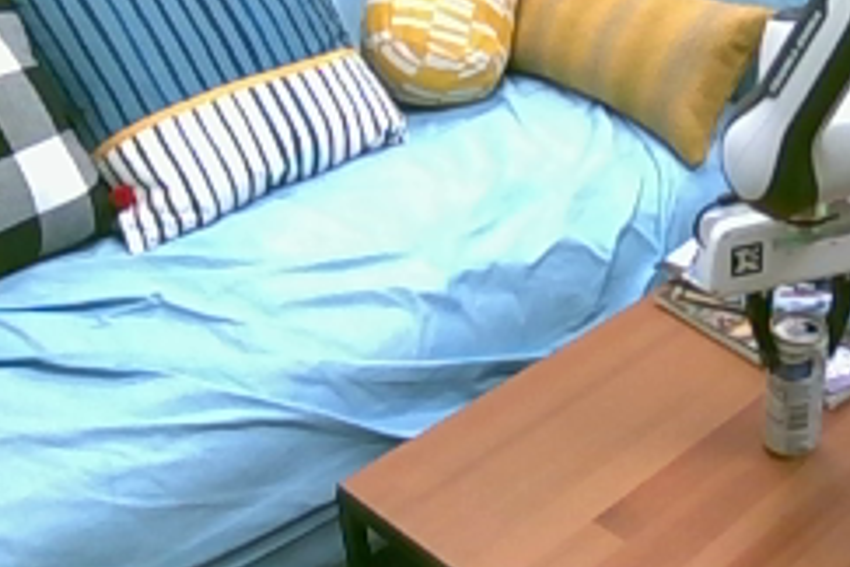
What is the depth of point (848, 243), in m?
1.26
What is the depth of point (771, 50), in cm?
114.7
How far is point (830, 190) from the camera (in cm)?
107.1
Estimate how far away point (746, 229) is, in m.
1.22
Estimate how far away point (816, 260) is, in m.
1.26
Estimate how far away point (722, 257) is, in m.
1.23
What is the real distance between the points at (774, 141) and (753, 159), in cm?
2.5
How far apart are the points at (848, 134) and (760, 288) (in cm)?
23.1
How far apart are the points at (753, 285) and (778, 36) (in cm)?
23.1
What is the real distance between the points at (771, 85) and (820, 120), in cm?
5.1
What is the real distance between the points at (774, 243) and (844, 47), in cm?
30.5
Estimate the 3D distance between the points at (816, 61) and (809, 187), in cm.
10.7
